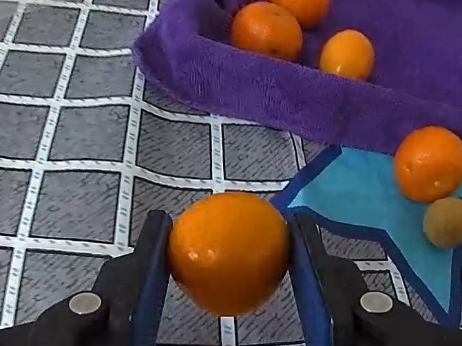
1. Two claims: the blue star is to the left of the orange at [227, 254], or the blue star is to the right of the orange at [227, 254], from the camera's view. Which direction appears in the false claim: left or right?
Left.
2. Sweeping your eyes across the image from right to left, which do you reach first, the blue star or the orange at [227, 254]?
The blue star.
